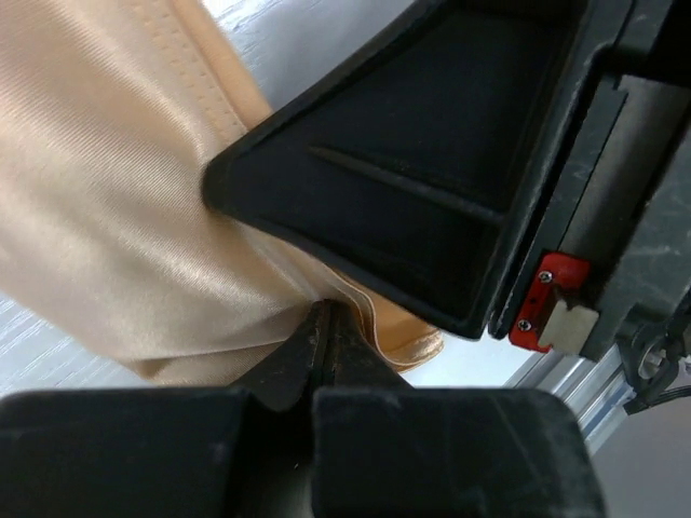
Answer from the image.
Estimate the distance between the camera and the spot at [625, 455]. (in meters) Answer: 0.321 meters
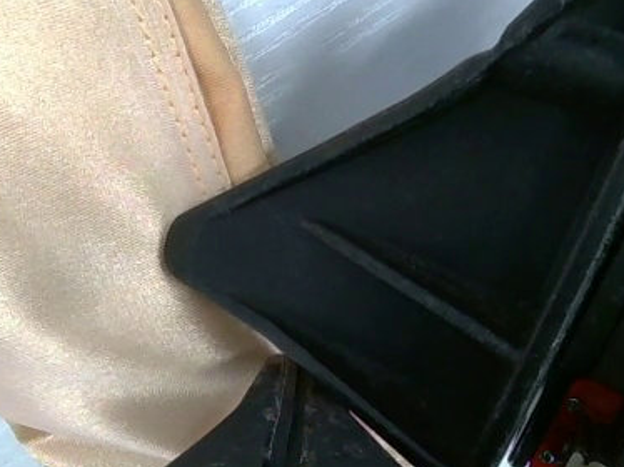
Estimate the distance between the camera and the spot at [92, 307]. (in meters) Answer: 0.137 meters
